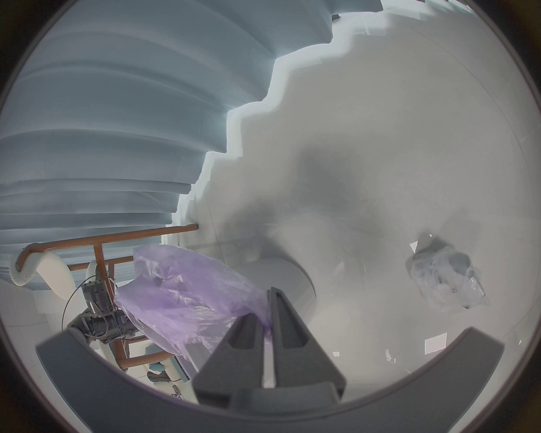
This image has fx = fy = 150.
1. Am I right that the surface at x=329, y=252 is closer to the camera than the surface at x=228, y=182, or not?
yes
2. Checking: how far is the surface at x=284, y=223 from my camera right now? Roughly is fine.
30 centimetres
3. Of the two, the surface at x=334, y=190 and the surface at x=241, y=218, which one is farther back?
the surface at x=241, y=218
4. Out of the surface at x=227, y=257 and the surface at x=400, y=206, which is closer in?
the surface at x=400, y=206
